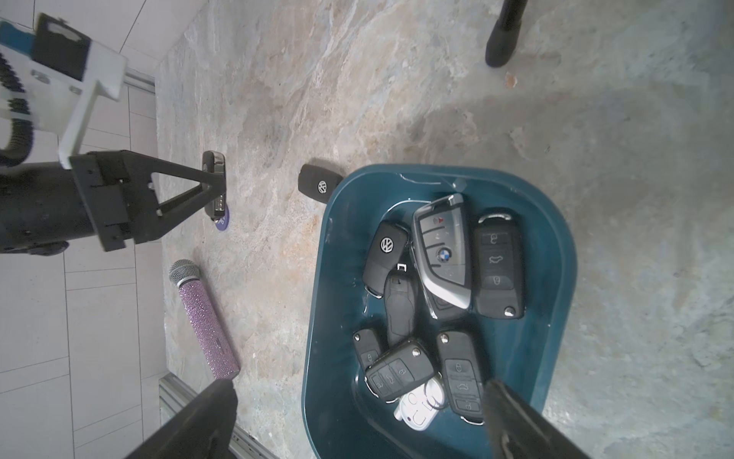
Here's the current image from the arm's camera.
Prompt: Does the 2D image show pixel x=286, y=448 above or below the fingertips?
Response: Below.

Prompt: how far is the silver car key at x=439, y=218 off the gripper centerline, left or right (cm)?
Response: Right by 6.3 centimeters.

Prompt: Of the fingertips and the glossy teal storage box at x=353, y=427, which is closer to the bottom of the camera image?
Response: The glossy teal storage box at x=353, y=427.

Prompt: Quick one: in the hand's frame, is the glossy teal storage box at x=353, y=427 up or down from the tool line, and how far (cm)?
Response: Down by 18.4 centimeters.

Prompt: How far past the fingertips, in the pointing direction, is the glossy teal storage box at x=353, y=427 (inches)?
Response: 3.6 inches.

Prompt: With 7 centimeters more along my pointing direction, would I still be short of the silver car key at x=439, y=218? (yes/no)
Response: Yes.

